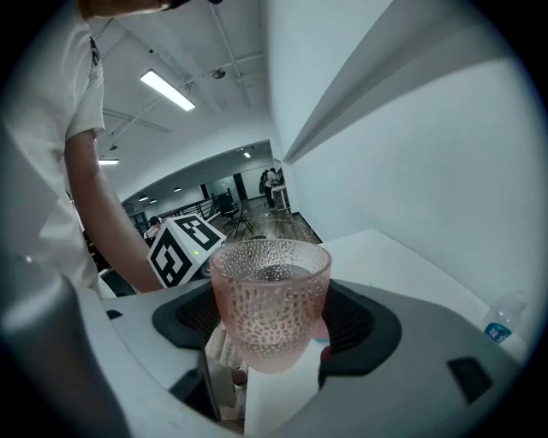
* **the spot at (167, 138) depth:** 9.0 feet
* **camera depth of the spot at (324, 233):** 5.5 feet
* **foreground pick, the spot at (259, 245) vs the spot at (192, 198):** the spot at (259, 245)
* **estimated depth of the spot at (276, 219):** 11.9 feet
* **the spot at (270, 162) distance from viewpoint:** 15.2 feet
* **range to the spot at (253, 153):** 14.6 feet
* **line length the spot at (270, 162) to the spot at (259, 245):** 16.3 feet
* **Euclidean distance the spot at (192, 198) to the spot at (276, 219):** 10.1 feet
